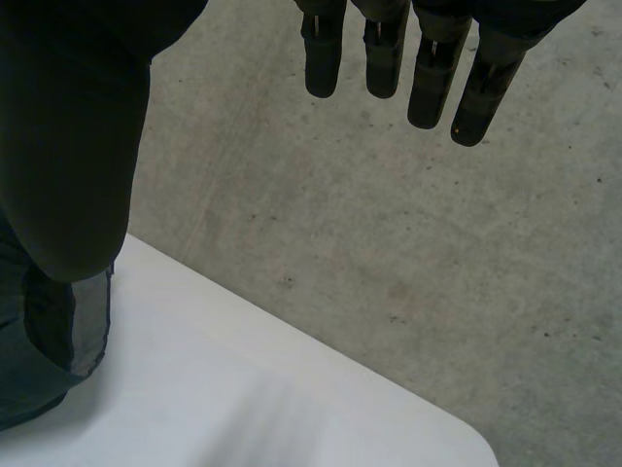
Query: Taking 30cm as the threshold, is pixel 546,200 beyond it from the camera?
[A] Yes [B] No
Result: [A]
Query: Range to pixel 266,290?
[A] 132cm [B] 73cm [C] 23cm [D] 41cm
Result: [B]
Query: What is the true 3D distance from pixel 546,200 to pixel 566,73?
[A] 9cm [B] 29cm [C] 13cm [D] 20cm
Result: [D]
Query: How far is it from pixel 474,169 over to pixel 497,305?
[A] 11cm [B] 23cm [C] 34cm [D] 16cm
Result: [B]
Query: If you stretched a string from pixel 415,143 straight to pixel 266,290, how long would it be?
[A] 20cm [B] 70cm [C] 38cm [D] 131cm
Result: [C]
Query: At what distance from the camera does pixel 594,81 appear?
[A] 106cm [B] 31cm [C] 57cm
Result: [C]
